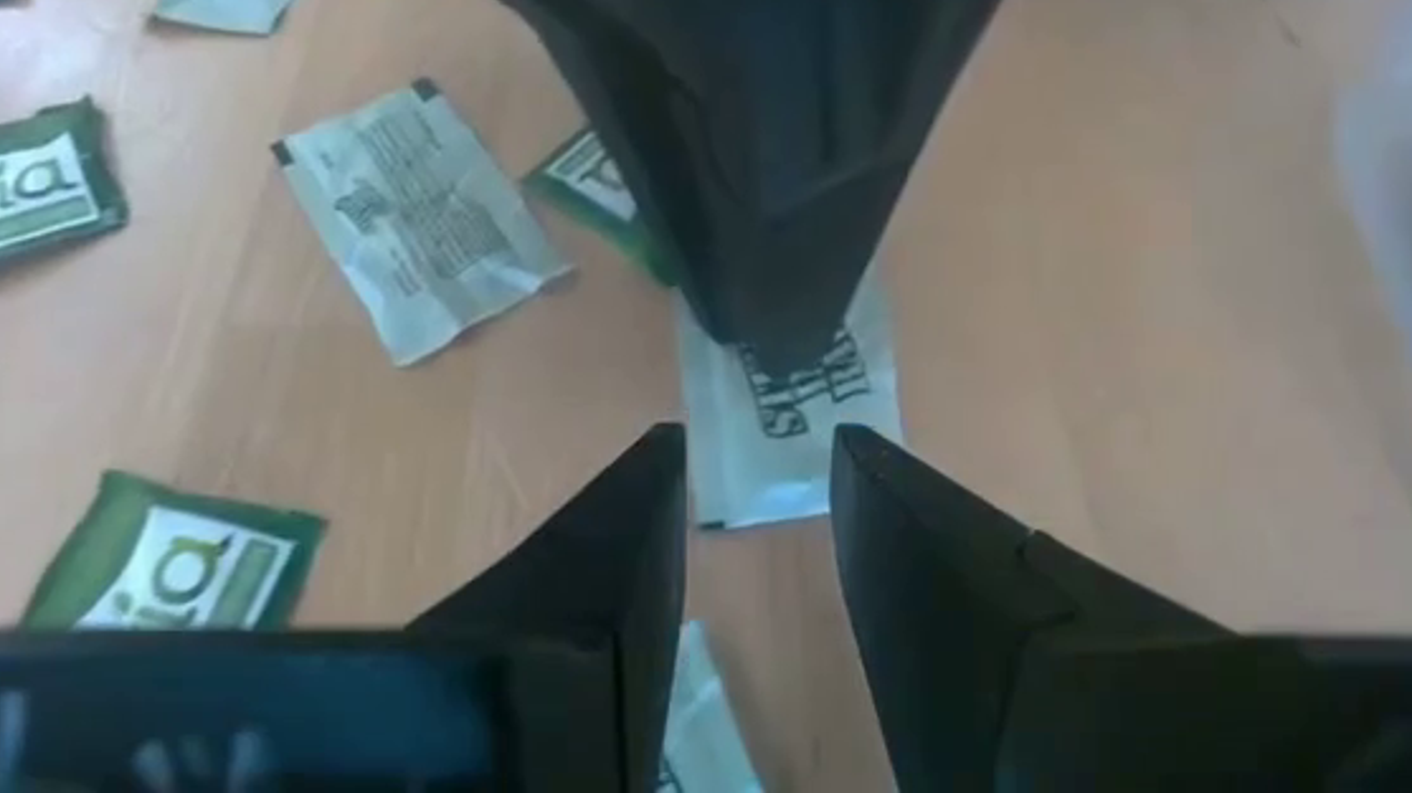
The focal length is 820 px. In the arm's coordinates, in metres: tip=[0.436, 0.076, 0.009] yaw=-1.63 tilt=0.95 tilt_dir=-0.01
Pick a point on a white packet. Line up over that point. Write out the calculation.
White packet: at (427, 226)
Spot straight below the gripper: (769, 517)
Gap right in the picture ~ -0.060 m
Gap up in the picture ~ 0.056 m
Picture right, in the arm's axes = (cos(yaw), sin(yaw)) = (cos(-1.63), sin(-1.63)) = (-0.059, -0.998)
Picture up, in the arm's axes = (-sin(yaw), cos(yaw)) = (0.998, -0.059)
Move = gap right * picture right + gap up * picture up = -0.060 * (-0.059, -0.998) + 0.056 * (0.998, -0.059) = (0.059, 0.057) m
Target = tip + move = (0.436, 0.076) + (0.059, 0.057) = (0.495, 0.133) m
Length of the move = sqrt(0.059**2 + 0.057**2) = 0.082 m
Lined up to begin with (within 0.02 m)? 0.082 >= 0.02, so no
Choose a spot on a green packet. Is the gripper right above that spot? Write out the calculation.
Green packet: at (178, 561)
Spot straight below the gripper: (769, 517)
Gap right in the picture ~ -0.089 m
Gap up in the picture ~ -0.006 m
Picture right, in the arm's axes = (cos(yaw), sin(yaw)) = (cos(-1.63), sin(-1.63)) = (-0.059, -0.998)
Picture up, in the arm's axes = (-sin(yaw), cos(yaw)) = (0.998, -0.059)
Move = gap right * picture right + gap up * picture up = -0.089 * (-0.059, -0.998) + (-0.006) * (0.998, -0.059) = (-0.001, 0.089) m
Target = tip + move = (0.436, 0.076) + (-0.001, 0.089) = (0.435, 0.165) m
Length of the move = sqrt((-0.001)**2 + 0.089**2) = 0.089 m
Lined up (within 0.02 m)? 0.089 >= 0.02, so no
